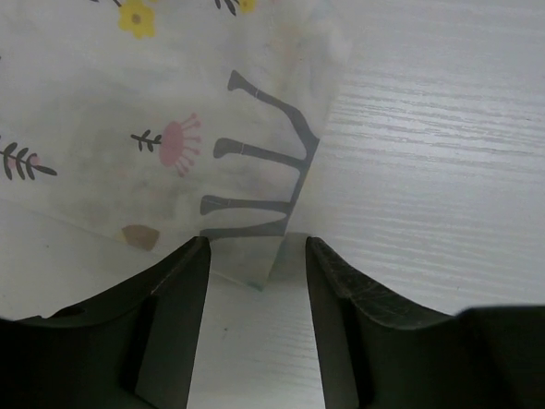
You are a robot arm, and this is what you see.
Question: How far does the surface at [181, 399] sit from the surface at [280, 42]?
Answer: I get 0.126 meters.

Question: Give me the direct distance from the surface at [262, 291] to the surface at [204, 87].
Answer: I get 0.085 meters.

Question: the depth at the surface at [388, 165]?
Answer: 0.141 meters or so.

Question: camera to the surface at [54, 40] distance pls
Answer: I'd estimate 0.139 meters.

Question: Judge whether the surface at [181, 399] lies more than 0.06 meters away from the camera.
Answer: Yes.

Question: Tell me how far into the scene the surface at [280, 42] sits, measured from the camera.
Answer: 0.135 meters.

Question: What's the distance to the surface at [204, 87] from the camera position?
Answer: I'd say 0.139 meters.

